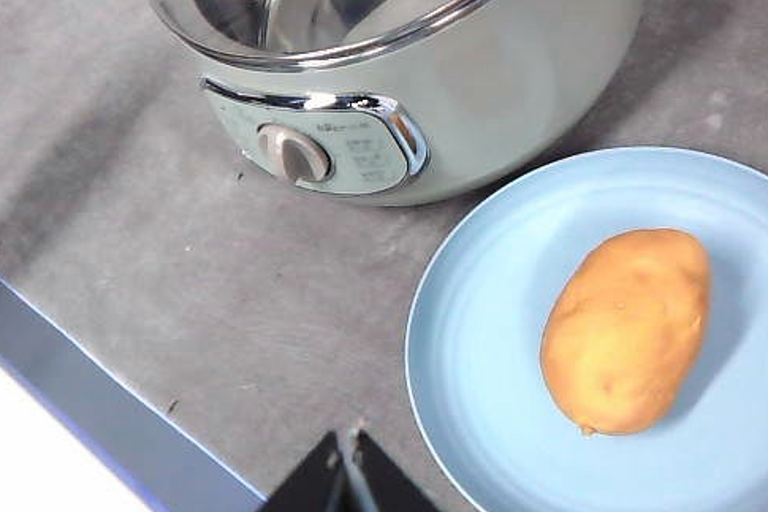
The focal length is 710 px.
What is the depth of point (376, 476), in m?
0.11
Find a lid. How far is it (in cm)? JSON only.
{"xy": [262, 0], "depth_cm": 42.7}
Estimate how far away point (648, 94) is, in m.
0.39
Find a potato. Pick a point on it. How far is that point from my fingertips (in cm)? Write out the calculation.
Where the fingertips would meet: at (346, 449), depth ≈ 13.4 cm
Potato: at (627, 320), depth ≈ 28.7 cm
Forward = object depth - fingertip depth = 28.7 - 13.4 = 15.3 cm
Right of the fingertips ≈ 11.3 cm
Down from the fingertips ≈ -2.2 cm
Straight-line distance = sqrt(forward^2 + right^2 + down^2) = sqrt(15.3^2 + 11.3^2 + (-2.2)^2) = 19.1 cm
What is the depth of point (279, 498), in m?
0.10
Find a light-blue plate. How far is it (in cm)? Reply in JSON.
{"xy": [694, 492], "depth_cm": 30.6}
